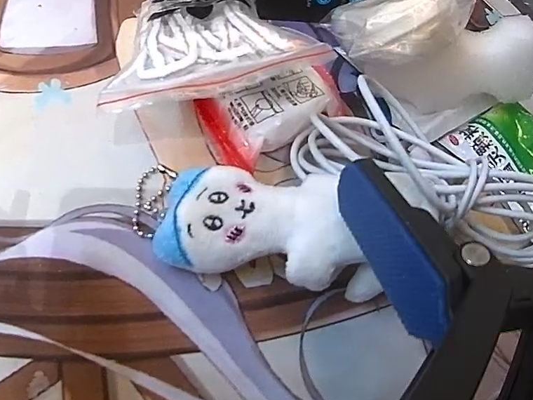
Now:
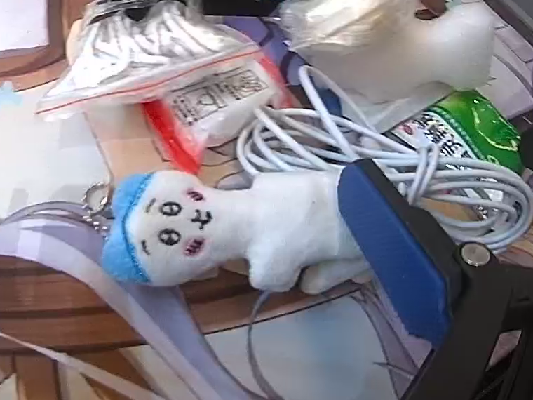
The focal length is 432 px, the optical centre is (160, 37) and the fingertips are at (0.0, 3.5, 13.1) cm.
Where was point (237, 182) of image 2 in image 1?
[287, 185]
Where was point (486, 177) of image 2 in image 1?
[528, 191]
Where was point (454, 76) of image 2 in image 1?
[501, 88]
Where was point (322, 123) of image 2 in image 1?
[381, 133]
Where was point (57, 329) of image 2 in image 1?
[107, 335]
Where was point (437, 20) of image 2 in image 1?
[486, 32]
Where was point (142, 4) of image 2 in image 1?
[201, 3]
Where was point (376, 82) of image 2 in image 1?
[426, 92]
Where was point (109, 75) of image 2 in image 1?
[176, 69]
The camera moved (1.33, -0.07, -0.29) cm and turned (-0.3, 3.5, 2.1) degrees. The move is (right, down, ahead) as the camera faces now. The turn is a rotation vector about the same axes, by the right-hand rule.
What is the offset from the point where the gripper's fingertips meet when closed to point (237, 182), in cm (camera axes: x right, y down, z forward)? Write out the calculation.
In image 1: (287, 185)
Lens distortion: too large to triangulate
Estimated depth: about 16.5 cm
Right of the camera: about 3.1 cm
Down from the camera: about 5.8 cm
Offset = (right, down, depth) - fingertips = (3.1, 5.8, 16.5) - (0.0, 3.5, 13.1) = (3.1, 2.3, 3.4) cm
Would the fingertips close on that exact spot? no
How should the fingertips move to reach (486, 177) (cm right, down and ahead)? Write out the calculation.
In image 1: (528, 191)
Lens distortion: too large to triangulate
Estimated depth: about 12.4 cm
Right of the camera: about 12.5 cm
Down from the camera: about 5.4 cm
Offset = (right, down, depth) - fingertips = (12.5, 5.4, 12.4) - (0.0, 3.5, 13.1) = (12.5, 1.9, -0.7) cm
Would the fingertips close on that exact spot? no
